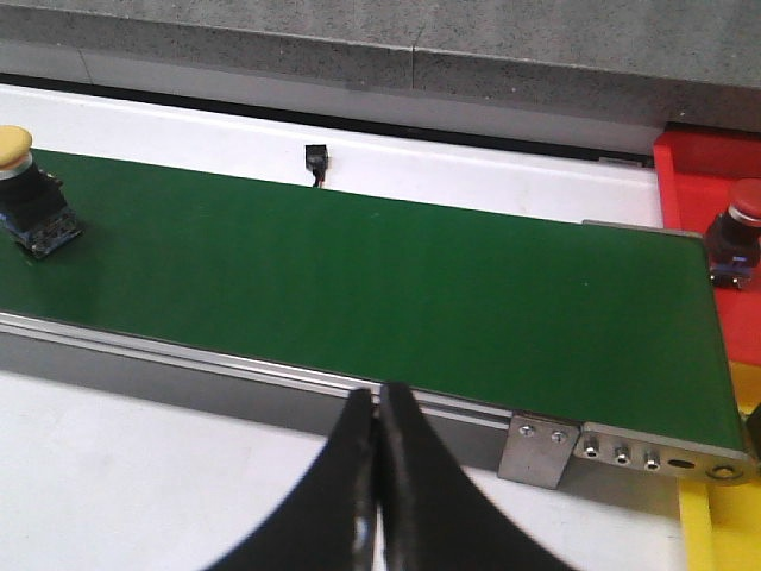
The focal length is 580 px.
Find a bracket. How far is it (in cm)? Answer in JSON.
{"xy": [535, 449], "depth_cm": 30.7}
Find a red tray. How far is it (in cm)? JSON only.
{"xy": [697, 159], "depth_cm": 51.5}
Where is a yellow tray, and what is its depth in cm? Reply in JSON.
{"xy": [714, 535], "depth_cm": 31.5}
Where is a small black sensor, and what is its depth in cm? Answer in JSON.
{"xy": [316, 159], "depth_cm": 53.5}
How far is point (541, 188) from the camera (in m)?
0.520
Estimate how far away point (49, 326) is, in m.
0.342
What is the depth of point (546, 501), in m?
0.331
